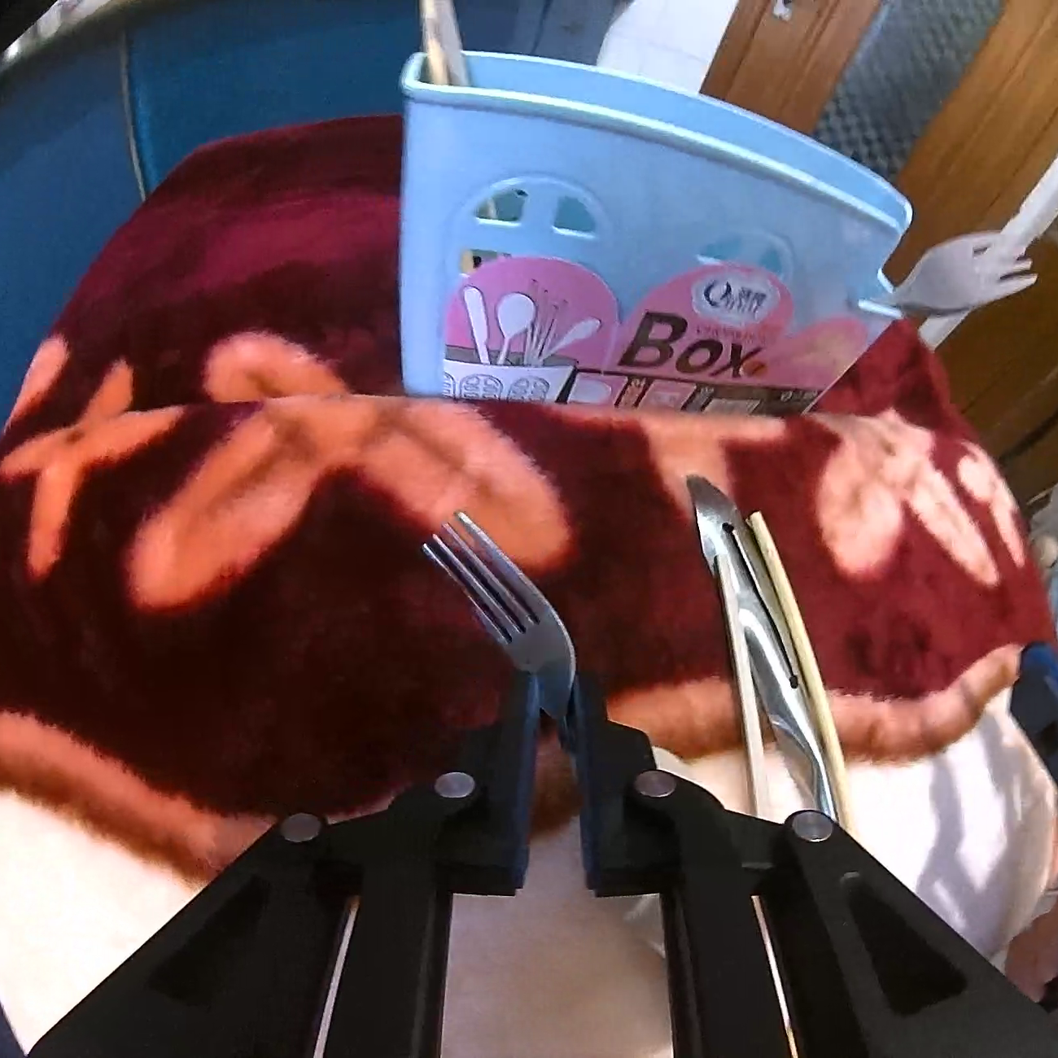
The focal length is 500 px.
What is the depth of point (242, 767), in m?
0.102
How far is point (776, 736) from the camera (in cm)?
13.6
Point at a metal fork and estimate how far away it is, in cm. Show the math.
Position in the image: (513, 611)
Endpoints: (488, 631), (540, 592)
Span in pixels = √((540 - 488)² + (631 - 592)²) = 65 px
Real span ≈ 1.7 cm
Distance = focal length × real span / span in pixels = 500 × 1.7 / 65 = 13.1 cm
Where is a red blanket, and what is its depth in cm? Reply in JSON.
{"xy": [206, 630], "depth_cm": 11.2}
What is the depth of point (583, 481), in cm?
15.8
